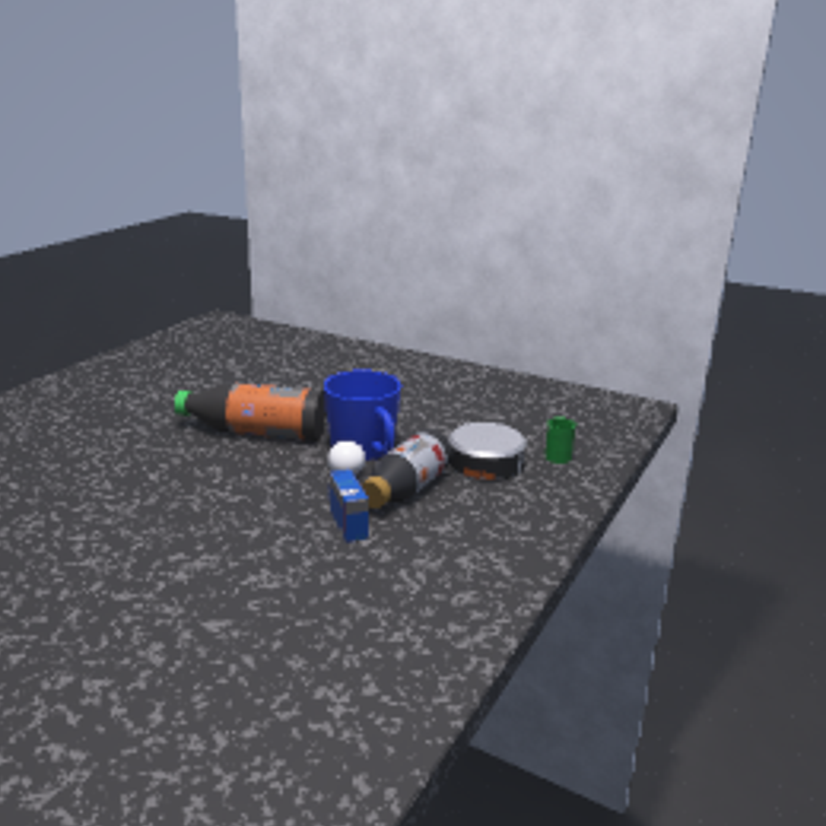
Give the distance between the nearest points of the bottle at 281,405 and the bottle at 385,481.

approx. 113 mm

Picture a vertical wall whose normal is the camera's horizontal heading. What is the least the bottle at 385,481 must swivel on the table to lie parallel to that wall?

approx. 58°

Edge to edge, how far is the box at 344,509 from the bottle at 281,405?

approx. 138 mm

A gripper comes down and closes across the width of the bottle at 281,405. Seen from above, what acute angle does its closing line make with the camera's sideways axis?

approx. 82°

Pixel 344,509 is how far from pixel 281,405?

approx. 223 mm

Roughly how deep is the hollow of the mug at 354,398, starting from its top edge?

approx. 73 mm

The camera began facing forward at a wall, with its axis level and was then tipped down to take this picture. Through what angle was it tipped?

approx. 24°

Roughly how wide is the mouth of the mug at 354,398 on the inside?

approx. 83 mm

